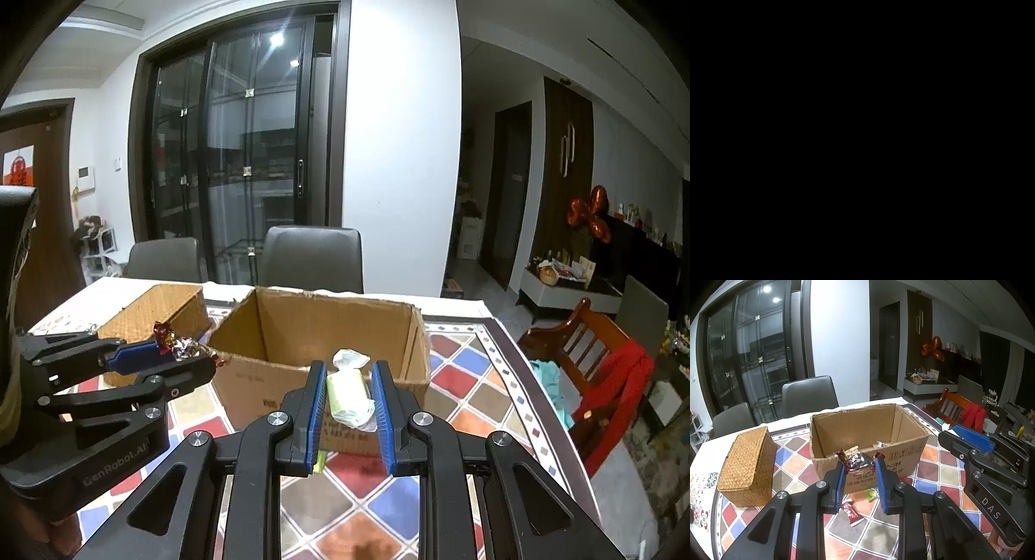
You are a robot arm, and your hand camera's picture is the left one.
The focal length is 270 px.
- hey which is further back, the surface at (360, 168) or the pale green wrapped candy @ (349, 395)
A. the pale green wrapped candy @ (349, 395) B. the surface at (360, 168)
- B.
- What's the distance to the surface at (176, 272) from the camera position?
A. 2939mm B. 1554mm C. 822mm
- C.
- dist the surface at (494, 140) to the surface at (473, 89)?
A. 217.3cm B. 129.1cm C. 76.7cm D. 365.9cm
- C.
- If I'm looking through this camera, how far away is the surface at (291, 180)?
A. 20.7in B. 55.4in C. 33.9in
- B.
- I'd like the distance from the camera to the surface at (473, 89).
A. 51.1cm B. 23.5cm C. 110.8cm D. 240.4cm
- D.
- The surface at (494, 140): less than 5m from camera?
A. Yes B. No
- A.
